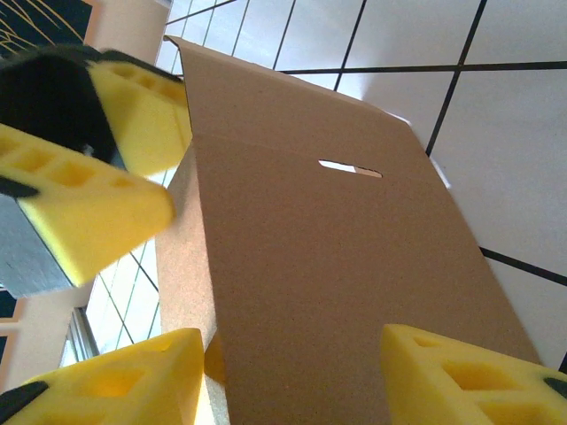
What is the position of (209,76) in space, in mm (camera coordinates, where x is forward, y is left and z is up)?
(152, 32, 61)

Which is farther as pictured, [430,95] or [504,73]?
[430,95]

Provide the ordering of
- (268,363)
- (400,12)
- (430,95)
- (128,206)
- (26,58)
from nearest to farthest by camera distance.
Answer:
(268,363)
(128,206)
(26,58)
(430,95)
(400,12)

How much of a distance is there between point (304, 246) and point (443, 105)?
15.5 cm

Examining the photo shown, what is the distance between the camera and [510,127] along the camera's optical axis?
185 mm

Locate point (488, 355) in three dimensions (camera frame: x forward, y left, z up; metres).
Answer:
(0.071, -0.042, -0.029)

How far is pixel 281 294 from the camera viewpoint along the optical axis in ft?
0.34

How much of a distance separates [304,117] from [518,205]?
11.7 centimetres

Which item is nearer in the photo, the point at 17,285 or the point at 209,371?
the point at 209,371

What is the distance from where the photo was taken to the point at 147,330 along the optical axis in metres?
0.48

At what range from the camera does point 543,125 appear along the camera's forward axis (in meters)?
0.17

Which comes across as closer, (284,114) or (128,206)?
(128,206)

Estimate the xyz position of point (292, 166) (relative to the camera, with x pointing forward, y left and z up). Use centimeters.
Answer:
(14.1, -0.4, 2.0)

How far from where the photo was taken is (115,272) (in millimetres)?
626

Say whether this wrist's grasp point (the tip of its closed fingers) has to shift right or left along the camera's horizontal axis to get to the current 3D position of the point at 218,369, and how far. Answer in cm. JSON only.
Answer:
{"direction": "left", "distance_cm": 1.8}

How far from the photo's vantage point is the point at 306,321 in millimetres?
101

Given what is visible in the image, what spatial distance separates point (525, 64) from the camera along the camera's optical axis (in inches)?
7.25

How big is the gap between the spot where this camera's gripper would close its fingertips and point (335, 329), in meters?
0.02

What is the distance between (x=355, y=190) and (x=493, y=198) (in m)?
0.09

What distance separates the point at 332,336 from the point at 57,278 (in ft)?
0.29

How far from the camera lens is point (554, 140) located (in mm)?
169

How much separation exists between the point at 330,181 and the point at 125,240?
0.271 ft

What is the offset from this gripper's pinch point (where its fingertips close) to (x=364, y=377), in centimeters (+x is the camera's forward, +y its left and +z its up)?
(0.7, -2.1, -1.2)

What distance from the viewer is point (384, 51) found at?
0.26 metres

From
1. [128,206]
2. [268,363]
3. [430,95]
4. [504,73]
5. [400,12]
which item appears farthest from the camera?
[400,12]

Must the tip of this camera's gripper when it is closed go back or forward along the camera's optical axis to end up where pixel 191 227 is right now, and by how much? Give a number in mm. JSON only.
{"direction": "forward", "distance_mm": 19}
